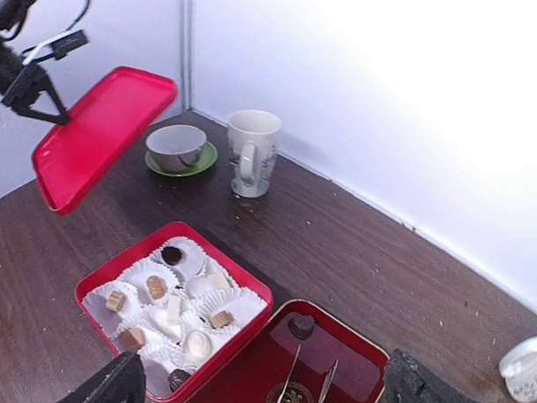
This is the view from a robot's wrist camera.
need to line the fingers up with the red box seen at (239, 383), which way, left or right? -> left
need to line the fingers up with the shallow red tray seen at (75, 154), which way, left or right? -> left
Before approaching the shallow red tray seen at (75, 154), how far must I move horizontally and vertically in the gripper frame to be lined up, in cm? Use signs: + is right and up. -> -22.2, 2.4
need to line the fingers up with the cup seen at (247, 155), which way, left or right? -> left
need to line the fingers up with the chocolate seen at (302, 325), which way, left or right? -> right
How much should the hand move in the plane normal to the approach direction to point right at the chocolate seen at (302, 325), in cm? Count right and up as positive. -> 5.2, -18.7
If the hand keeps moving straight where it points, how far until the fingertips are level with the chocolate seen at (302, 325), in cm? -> 20.6
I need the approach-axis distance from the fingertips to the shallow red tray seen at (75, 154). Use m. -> 0.248
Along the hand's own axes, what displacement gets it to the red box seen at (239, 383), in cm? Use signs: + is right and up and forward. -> -2.4, -21.9, 14.1
